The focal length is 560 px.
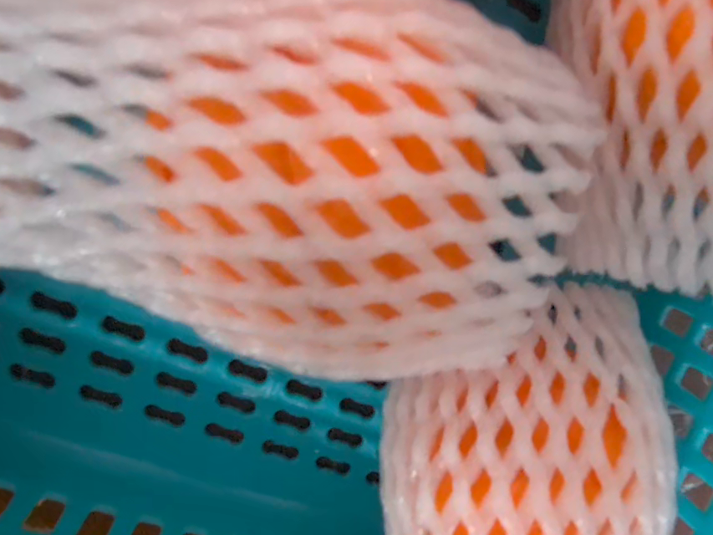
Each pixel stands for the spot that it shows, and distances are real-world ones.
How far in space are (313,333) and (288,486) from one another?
0.085m

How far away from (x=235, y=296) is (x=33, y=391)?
90 mm

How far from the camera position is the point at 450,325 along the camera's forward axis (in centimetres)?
9.5

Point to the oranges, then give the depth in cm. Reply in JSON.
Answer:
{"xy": [518, 495], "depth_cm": 10.3}

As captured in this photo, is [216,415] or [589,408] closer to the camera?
[589,408]

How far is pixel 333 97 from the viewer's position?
82mm

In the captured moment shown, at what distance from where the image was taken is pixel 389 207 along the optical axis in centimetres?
8.4

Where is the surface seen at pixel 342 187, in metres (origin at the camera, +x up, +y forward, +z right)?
(0.010, 0.084, -0.001)

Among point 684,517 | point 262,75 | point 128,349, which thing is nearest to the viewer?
point 262,75

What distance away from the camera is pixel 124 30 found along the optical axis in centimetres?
8.6

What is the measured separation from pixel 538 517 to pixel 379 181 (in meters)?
0.066

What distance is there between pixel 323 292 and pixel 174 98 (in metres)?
0.032

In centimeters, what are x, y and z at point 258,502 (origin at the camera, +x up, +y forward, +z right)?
(-6.3, 16.8, -2.6)

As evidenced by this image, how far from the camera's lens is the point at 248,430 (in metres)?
0.160

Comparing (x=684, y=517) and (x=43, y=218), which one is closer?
(x=43, y=218)

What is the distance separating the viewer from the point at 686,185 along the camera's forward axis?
90 mm

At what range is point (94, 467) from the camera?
16.4 cm

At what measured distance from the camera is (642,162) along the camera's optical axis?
9.3 cm
